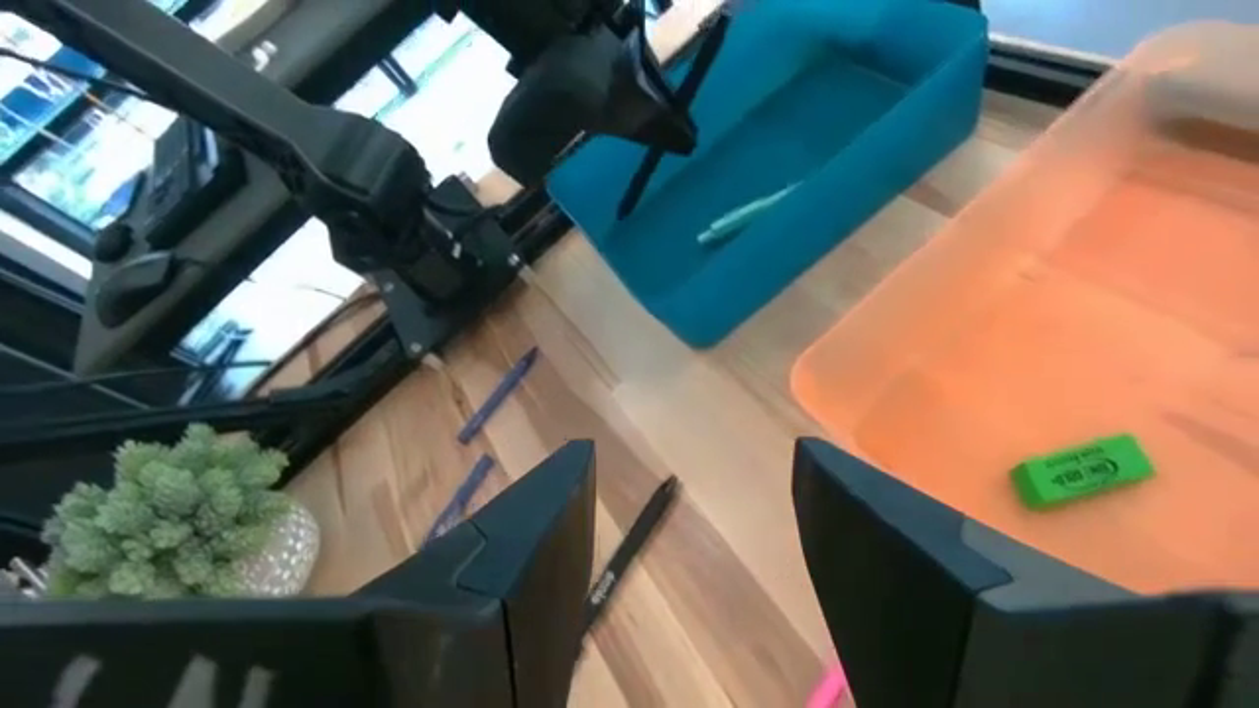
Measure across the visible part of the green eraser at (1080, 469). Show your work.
Physical size: about 2.1 cm
Endpoints: (1074, 446), (1089, 497)
Apparent size = sqrt((1089 - 1074)^2 + (497 - 446)^2) = 53 px
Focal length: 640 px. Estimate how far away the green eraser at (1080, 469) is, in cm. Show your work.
Depth = focal length * physical size / apparent size = 640 * 2.1 / 53 = 25.4 cm
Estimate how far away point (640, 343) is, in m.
0.44
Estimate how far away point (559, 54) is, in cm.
29.0
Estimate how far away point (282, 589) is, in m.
0.44
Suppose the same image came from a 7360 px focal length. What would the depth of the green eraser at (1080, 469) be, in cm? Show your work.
Depth = focal length * physical size / apparent size = 7360 * 2.1 / 53 = 291.6 cm
